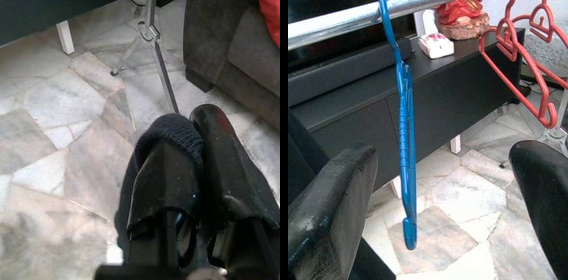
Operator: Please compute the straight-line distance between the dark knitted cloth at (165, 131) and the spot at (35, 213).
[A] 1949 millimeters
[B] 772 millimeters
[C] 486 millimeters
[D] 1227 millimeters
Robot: [B] 772 millimeters
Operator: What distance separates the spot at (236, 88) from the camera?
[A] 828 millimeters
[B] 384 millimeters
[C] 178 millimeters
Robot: [A] 828 millimeters
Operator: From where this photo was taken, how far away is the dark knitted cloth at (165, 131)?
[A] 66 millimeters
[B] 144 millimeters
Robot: [A] 66 millimeters
